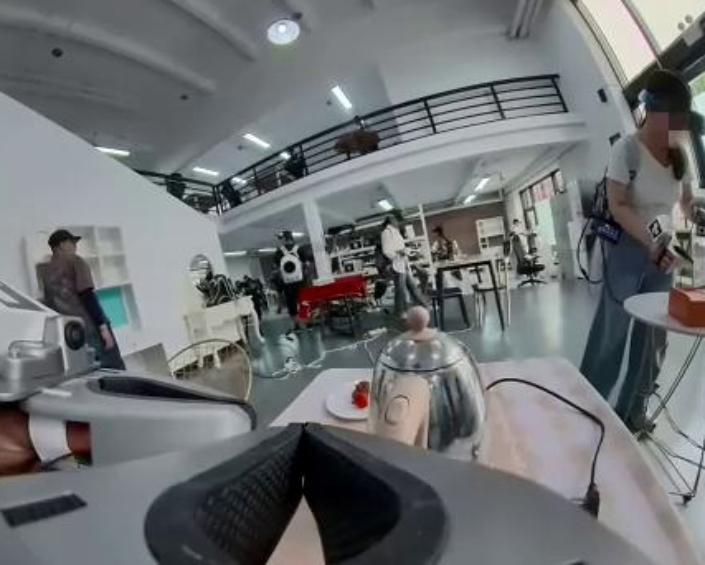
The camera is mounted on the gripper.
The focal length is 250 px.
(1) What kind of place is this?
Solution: It is a large indoor workspace with white walls and an upper level behind a black railing.
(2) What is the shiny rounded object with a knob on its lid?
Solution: It is a metal kettle with a light-coloured handle.
(3) Say the depth of the kettle at pixel (x=430, y=389). I need it in m.
Solution: 0.23 m.
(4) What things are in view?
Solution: Kettle, plate with red items, tables, people, shelves, railing, ceiling lights, cables
(5) What's the camera's distance to point (x=146, y=362), in m?
Solution: 1.81 m.
(6) Estimate how far from the lens point (x=464, y=204) is. I need it in m.
Solution: 6.00 m.
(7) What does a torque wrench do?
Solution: It tightens a bolt or nut to a chosen torque.
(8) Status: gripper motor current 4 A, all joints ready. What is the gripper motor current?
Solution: 4 A
